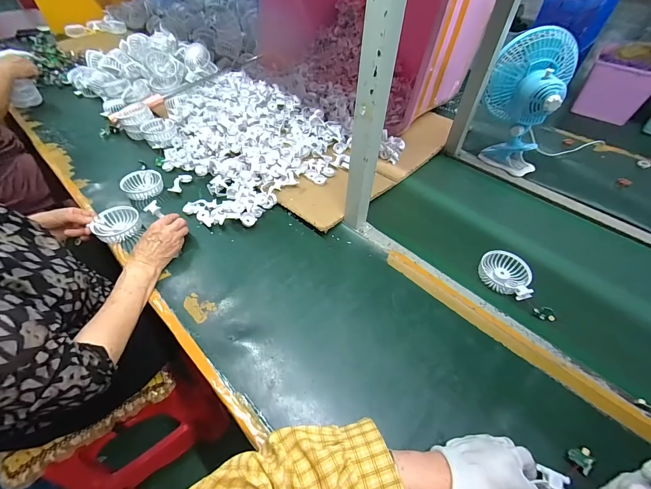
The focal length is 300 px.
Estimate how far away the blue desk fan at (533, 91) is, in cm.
73.7
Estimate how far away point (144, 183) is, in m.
0.738
